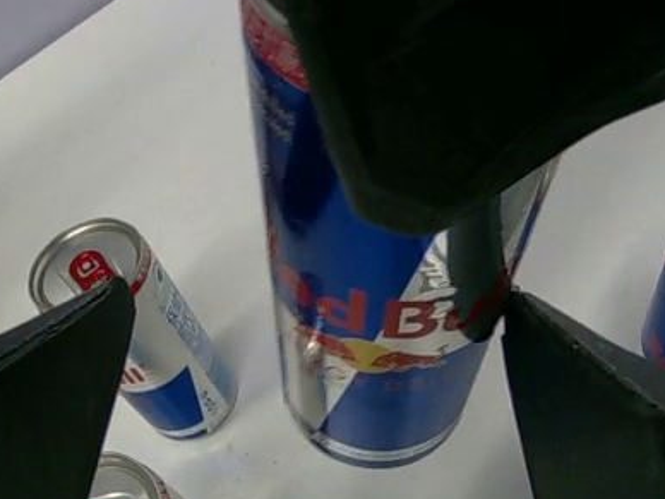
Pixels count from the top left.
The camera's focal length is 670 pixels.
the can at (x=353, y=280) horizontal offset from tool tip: Right by 8 millimeters.
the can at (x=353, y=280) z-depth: 112 millimeters.
